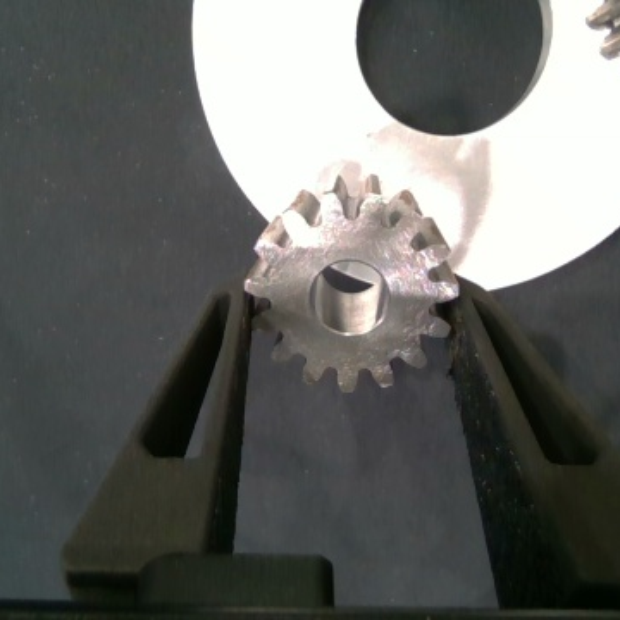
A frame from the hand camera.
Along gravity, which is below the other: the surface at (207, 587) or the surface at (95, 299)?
surface at (95, 299)
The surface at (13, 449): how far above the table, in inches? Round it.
0
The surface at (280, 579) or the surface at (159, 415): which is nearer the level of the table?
surface at (159, 415)
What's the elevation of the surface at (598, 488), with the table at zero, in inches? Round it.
4
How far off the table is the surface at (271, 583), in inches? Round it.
4
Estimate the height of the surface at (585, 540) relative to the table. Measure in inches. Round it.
4
